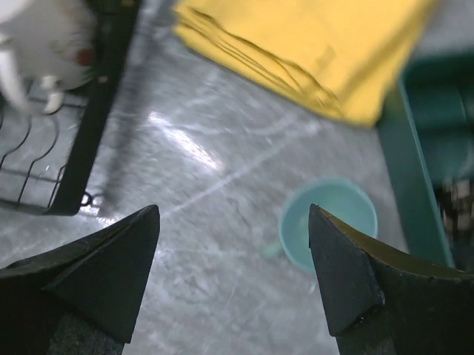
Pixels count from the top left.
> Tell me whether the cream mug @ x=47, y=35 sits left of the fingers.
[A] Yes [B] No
[A] Yes
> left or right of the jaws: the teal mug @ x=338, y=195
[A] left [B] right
[B] right
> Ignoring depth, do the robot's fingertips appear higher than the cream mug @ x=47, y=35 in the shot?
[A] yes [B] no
[B] no
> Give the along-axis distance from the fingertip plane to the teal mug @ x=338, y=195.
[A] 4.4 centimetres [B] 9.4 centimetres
[B] 9.4 centimetres
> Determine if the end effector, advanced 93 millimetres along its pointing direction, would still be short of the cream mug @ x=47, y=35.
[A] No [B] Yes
[B] Yes
